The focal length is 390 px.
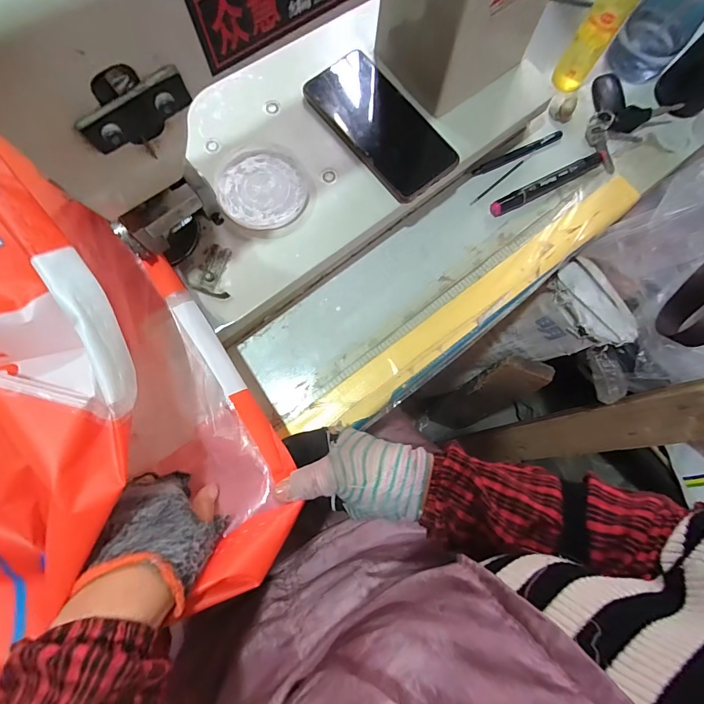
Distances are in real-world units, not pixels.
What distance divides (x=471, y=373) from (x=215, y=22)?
729 millimetres

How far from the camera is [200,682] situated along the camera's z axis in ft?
1.333

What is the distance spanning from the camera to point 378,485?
311 millimetres

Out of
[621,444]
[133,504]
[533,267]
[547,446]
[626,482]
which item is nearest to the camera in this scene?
[133,504]

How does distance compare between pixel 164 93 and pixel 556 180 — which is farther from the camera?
pixel 556 180

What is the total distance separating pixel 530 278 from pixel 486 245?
62 millimetres

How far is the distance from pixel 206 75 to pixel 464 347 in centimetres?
33.5

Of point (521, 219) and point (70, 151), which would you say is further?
point (521, 219)

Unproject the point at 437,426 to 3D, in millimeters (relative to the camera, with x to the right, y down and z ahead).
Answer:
(243, 211, 1114)

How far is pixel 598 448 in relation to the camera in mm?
651

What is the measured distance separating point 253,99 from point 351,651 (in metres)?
0.494

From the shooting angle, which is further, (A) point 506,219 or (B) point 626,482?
(B) point 626,482

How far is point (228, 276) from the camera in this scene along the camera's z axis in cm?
37.8

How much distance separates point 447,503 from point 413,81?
0.411 meters

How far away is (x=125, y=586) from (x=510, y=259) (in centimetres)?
45.0

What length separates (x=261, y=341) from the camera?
1.386 feet

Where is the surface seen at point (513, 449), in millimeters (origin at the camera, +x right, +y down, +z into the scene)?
(334, 202, 810)

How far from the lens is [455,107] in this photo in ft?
1.366

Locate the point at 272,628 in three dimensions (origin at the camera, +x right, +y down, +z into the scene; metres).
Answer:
(-0.074, 0.258, 0.365)

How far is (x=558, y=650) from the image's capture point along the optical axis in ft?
0.592

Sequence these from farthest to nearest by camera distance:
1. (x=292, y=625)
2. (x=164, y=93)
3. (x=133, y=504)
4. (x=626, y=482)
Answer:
1. (x=626, y=482)
2. (x=292, y=625)
3. (x=133, y=504)
4. (x=164, y=93)

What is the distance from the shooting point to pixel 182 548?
0.265 metres

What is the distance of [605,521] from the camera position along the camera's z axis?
0.933 ft
